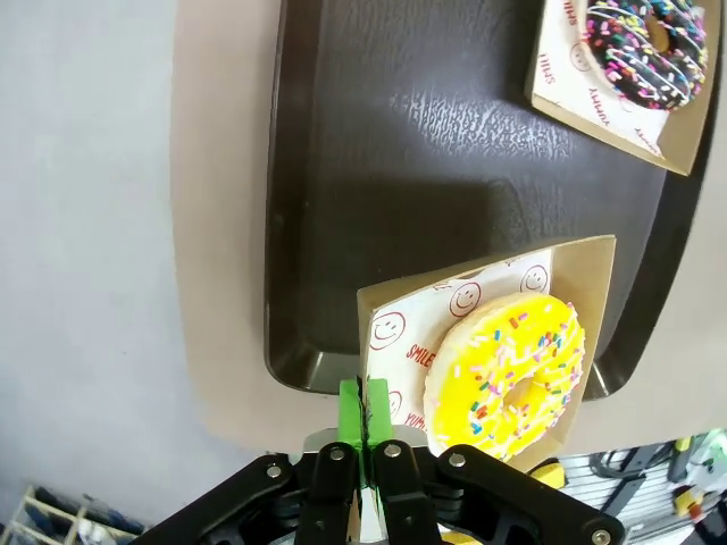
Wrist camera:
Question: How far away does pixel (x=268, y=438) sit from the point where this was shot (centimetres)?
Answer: About 33.6 cm.

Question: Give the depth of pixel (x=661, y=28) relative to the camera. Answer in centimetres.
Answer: It's roughly 16.3 cm from the lens.

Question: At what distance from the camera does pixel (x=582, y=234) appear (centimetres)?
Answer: 25.4 cm or so.

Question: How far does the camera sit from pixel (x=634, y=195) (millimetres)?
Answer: Close to 242 mm.

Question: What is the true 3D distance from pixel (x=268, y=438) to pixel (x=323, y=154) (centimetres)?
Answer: Roughly 24.4 cm.

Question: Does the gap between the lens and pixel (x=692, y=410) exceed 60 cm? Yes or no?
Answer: no

